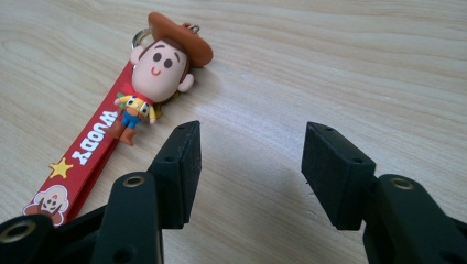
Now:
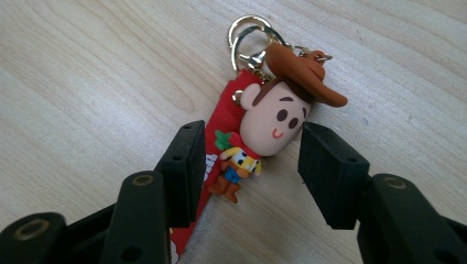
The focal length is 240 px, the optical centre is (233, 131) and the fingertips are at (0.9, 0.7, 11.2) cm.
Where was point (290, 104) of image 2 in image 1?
[163, 49]
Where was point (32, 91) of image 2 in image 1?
out of view
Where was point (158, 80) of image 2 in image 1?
[80, 78]
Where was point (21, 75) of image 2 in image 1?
out of view
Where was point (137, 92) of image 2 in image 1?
[62, 89]
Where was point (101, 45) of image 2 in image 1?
[39, 64]
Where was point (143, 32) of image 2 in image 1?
[73, 51]
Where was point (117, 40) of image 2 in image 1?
[52, 59]
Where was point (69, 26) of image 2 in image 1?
[17, 57]
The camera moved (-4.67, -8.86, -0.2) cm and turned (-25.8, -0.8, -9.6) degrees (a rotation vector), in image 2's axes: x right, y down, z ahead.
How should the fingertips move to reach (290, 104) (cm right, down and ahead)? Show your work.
Same point in image 1: (163, 49)
Lens distortion: small
Corrected for the turn = (163, 49) rotated by (25.8, 0.8, 9.6) degrees = (174, -121)
Parallax in y = -121 - 104 = -225 px
Pixels from centre = -121 - 131 = -252 px
Depth = (focal length * move down - pixels from centre * move ahead) / parallax = (240 * (-8.86) - (-252) * (-0.2)) / (-225) = (-2126.4 - 50.4) / (-225) = -2176.8 / (-225) = 9.7 cm
Right of the camera = (x - centre x) * depth / focal length = (290 - 233) * 9.7 / 240 = 2.3 cm
Down from the camera = (y - centre y) * depth / focal length = (104 - 131) * 9.7 / 240 = -1.1 cm
From the fingertips = (right, down, depth) - fingertips = (2.3, -1.1, 9.7) - (0.9, 0.7, 11.2) = (1.4, -1.8, -1.5) cm
Between the fingers? no
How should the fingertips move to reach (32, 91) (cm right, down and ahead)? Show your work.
Same point in image 1: out of view, so can't triangulate
Depth by eye: about 12.9 cm
Right of the camera = (x - centre x) * depth / focal length = (32 - 233) * 12.9 / 240 = -10.8 cm
Down from the camera = (y - centre y) * depth / focal length = (91 - 131) * 12.9 / 240 = -2.1 cm
From the fingertips = (right, down, depth) - fingertips = (-10.8, -2.1, 12.9) - (0.9, 0.7, 11.2) = (-11.7, -2.8, 1.7) cm
Between the fingers? no
